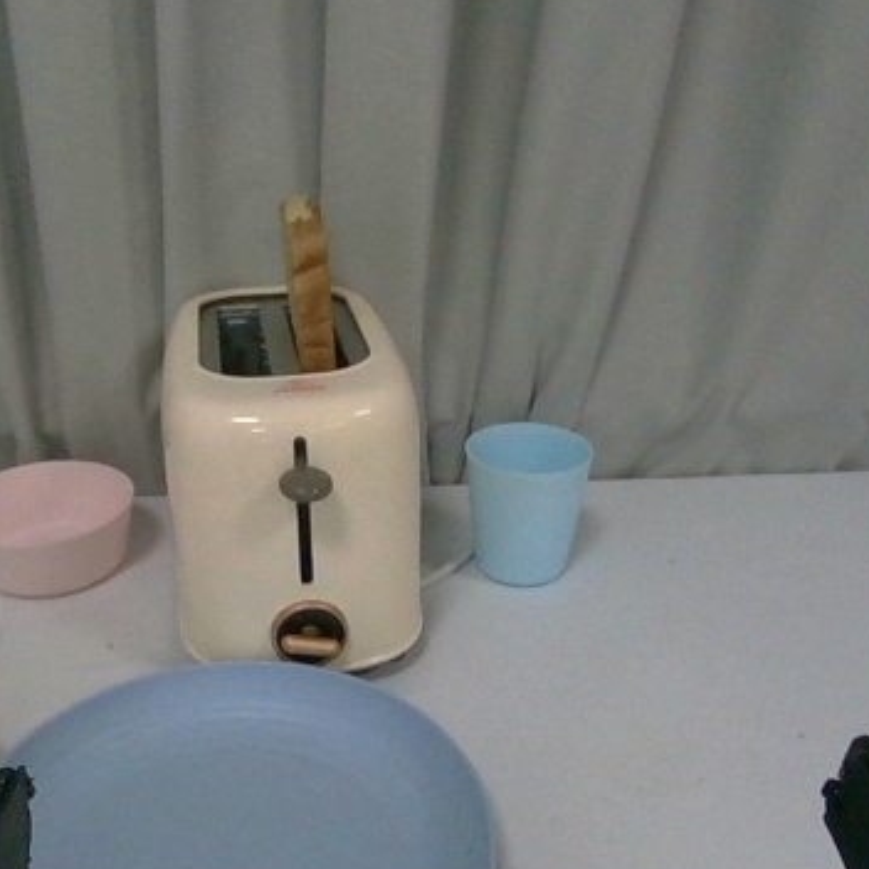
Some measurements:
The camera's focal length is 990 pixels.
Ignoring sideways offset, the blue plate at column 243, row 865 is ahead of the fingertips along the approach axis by 8.9 in.
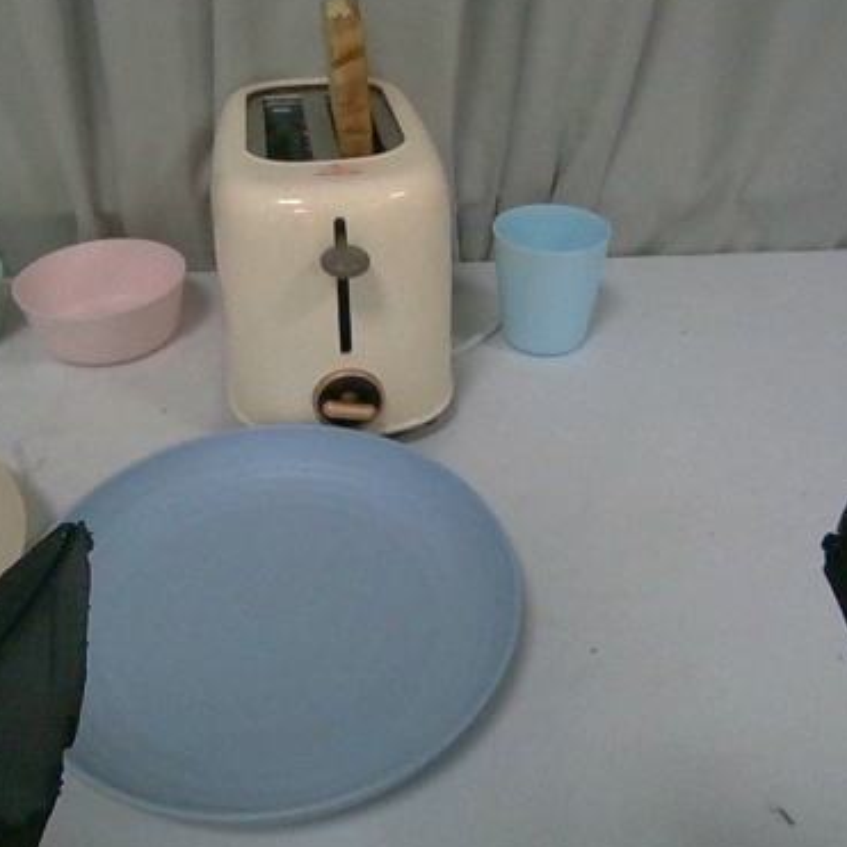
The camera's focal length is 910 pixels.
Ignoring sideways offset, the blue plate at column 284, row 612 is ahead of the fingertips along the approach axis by 8.8 in.
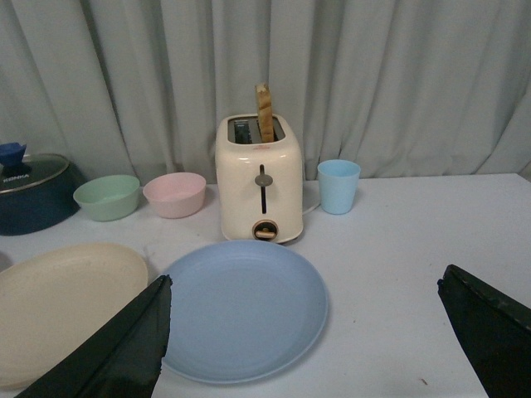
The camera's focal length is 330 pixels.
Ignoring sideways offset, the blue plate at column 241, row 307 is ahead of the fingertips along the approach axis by 8.9 in.
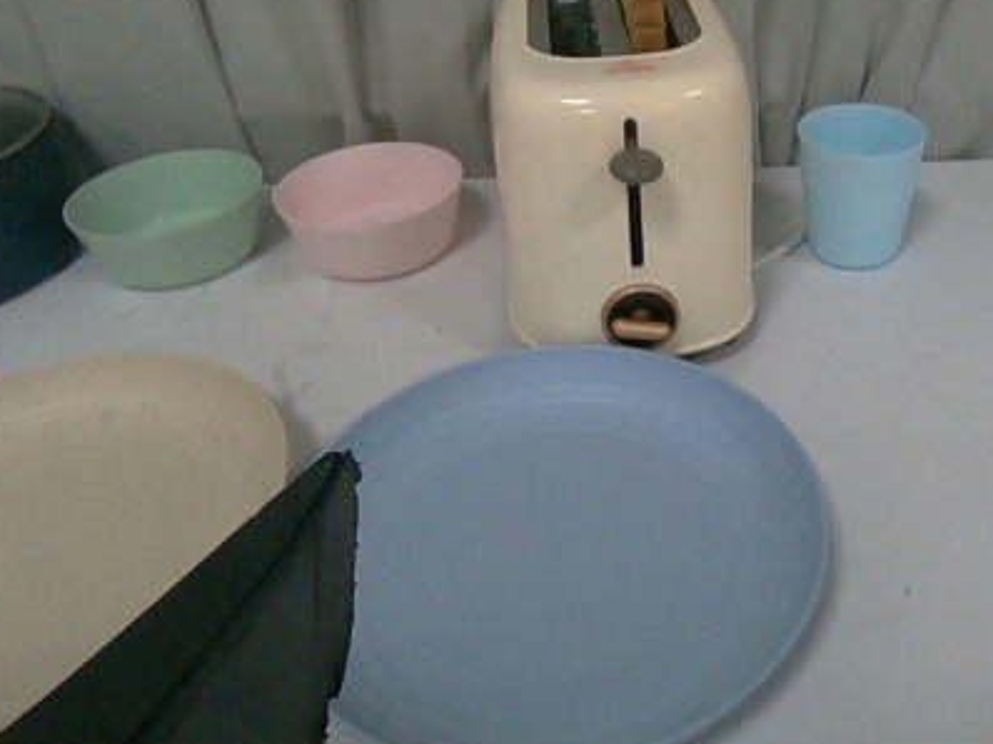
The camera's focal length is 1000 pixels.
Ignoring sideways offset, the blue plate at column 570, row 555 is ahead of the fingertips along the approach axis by 8.7 in.
